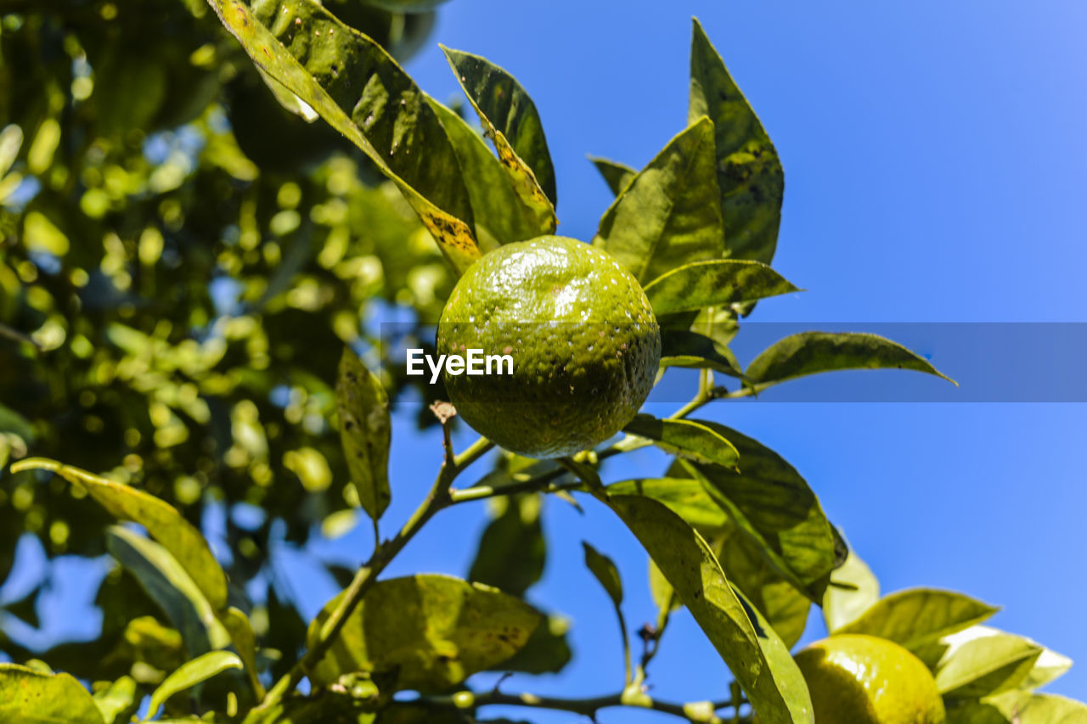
The green citrus fruit at pixel (551,345): how wide? (Unit: millimeters)
About 59 mm
Looking at this photo, is the green citrus fruit at pixel (551,345) or the green leaf at pixel (738,154) farther from where the picture was taken?
The green leaf
